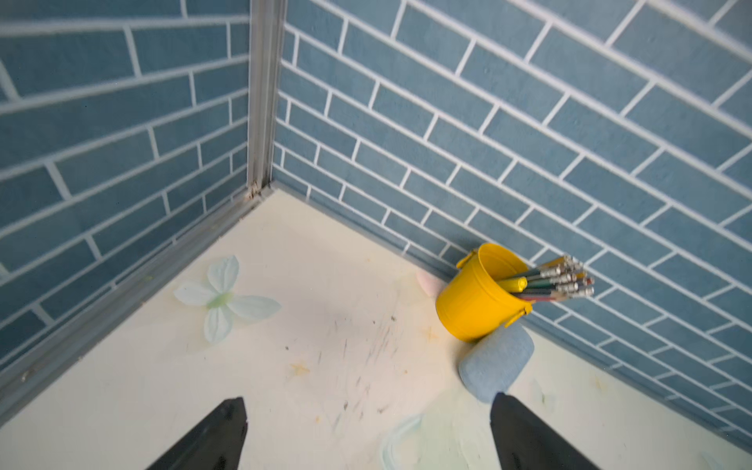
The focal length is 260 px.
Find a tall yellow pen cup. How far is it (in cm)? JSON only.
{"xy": [476, 306], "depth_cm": 37.1}
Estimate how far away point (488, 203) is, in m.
0.40
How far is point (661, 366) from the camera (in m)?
0.48
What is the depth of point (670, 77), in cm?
26.7
